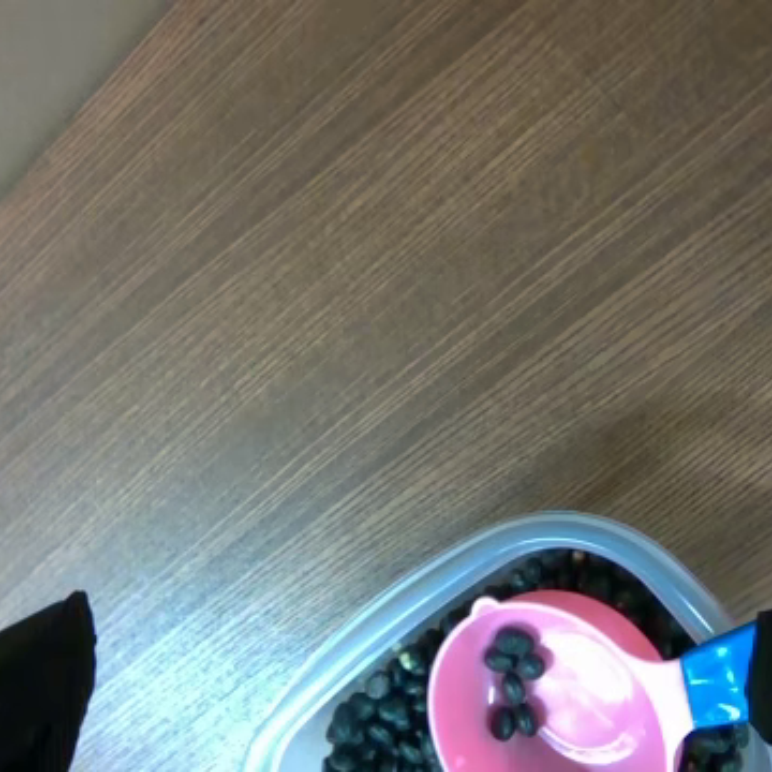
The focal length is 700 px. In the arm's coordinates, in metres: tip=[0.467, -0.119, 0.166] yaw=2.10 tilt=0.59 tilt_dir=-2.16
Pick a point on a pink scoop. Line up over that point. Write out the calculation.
Pink scoop: at (607, 695)
Where the gripper would land: (537, 544)
Offset right in the picture ≈ 0.018 m
Offset up in the picture ≈ -0.043 m
Picture right, in the arm's axes = (cos(yaw), sin(yaw)) = (cos(2.10), sin(2.10)) = (-0.505, 0.863)
Picture up, in the arm's axes = (-sin(yaw), cos(yaw)) = (-0.863, -0.505)
Move = offset right × picture right + offset up × picture up = 0.018 × (-0.505, 0.863) + (-0.043) × (-0.863, -0.505) = (0.028, 0.037) m
New position = tip + move = (0.467, -0.119) + (0.028, 0.037) = (0.495, -0.082) m
Length of the move = √(0.028² + 0.037²) = 0.046 m
Already lined up (within 0.02 m)? 0.046 ≥ 0.02, so no
